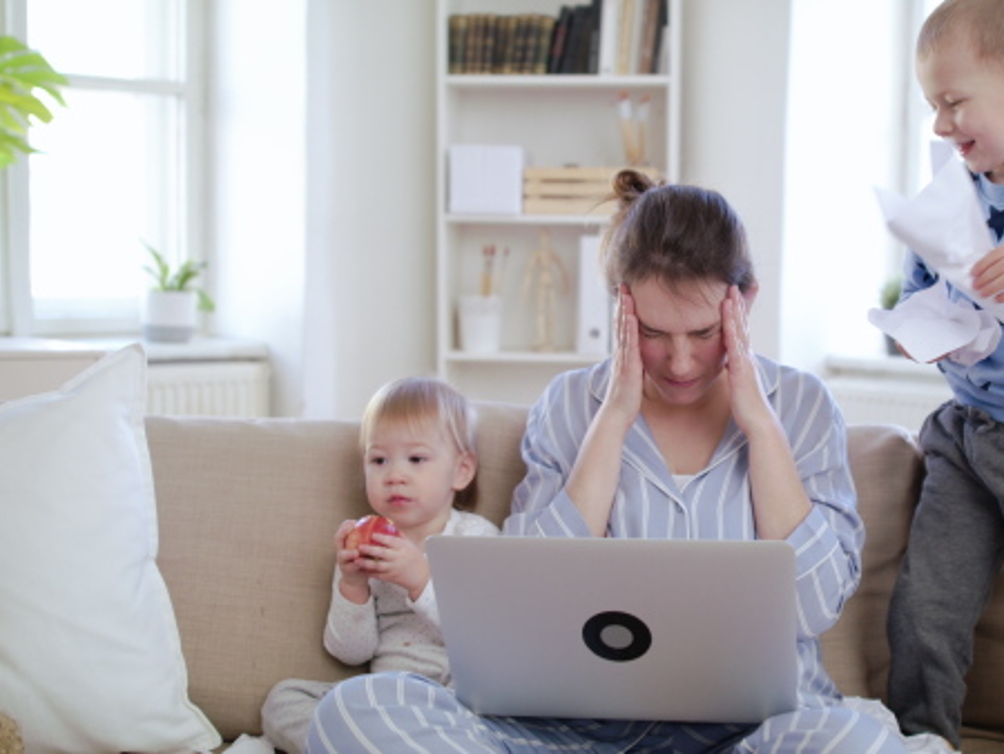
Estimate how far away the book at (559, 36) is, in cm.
403.9
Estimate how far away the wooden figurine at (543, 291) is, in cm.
423.4
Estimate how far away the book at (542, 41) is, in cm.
403.1
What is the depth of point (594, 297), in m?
4.066
